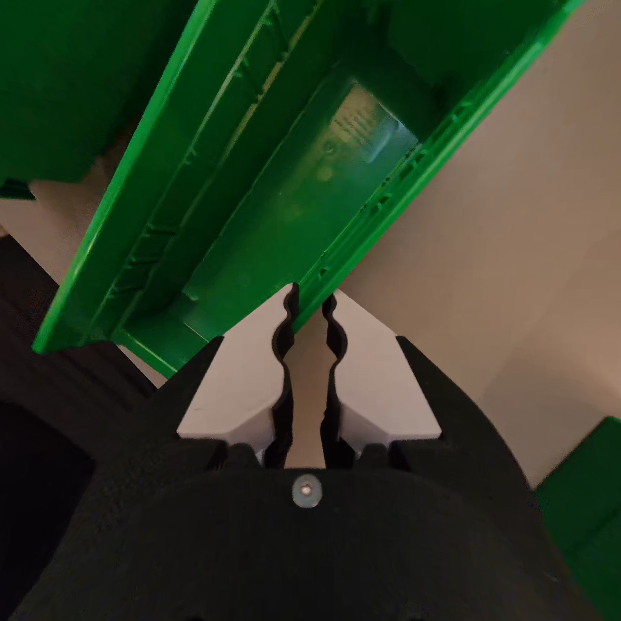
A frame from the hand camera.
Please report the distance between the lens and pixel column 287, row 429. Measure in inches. 10.2 in.
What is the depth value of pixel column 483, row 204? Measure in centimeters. 18.9 cm.
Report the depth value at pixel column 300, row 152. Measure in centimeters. 18.8 cm.
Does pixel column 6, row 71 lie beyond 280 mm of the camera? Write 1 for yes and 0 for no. 0
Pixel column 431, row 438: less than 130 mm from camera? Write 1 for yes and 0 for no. 1
